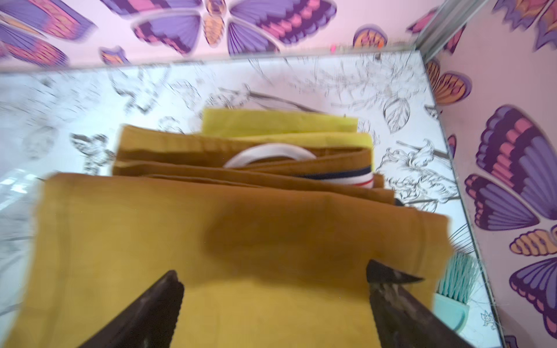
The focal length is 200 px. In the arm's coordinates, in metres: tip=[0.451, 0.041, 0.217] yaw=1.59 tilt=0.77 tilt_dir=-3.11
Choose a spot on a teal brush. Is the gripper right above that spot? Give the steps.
Teal brush: pixel (455, 286)
Where the gripper would land: (276, 251)
Error right in the image ≈ 0.246 m
Error up in the image ≈ -0.040 m
Image right, in the arm's axes = (cos(yaw), sin(yaw)) = (cos(1.59), sin(1.59)) = (-0.019, 1.000)
Image up, in the arm's axes = (-sin(yaw), cos(yaw)) = (-1.000, -0.019)
Move = error right * image right + error up * image up = 0.246 * (-0.019, 1.000) + (-0.040) * (-1.000, -0.019) = (0.035, 0.247) m
Target = tip + move = (0.451, 0.041) + (0.035, 0.247) = (0.486, 0.288) m
Distance to move = sqrt(0.035^2 + 0.247^2) = 0.249 m
Lined up (within 0.02 m)? 0.249 >= 0.02, so no
